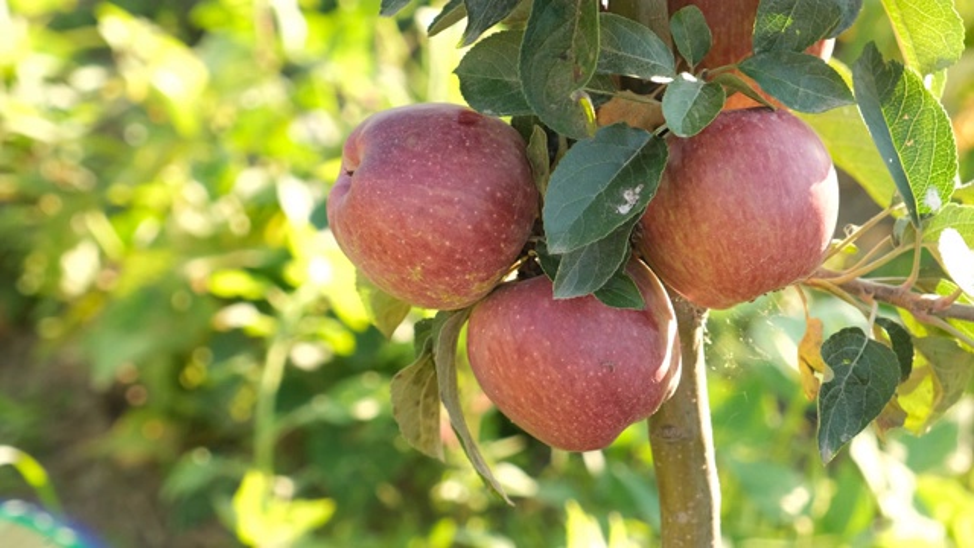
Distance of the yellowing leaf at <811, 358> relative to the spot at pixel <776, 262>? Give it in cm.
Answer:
About 8.3 centimeters
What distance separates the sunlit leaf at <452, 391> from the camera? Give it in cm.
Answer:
About 64.8 centimeters
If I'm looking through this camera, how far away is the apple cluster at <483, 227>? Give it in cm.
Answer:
About 61.2 centimeters
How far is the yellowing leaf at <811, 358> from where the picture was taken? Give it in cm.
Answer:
About 66.3 centimeters
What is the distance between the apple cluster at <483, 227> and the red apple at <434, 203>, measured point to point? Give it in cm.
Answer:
About 2.0 centimeters
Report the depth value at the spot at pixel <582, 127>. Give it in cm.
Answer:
About 57.5 centimeters
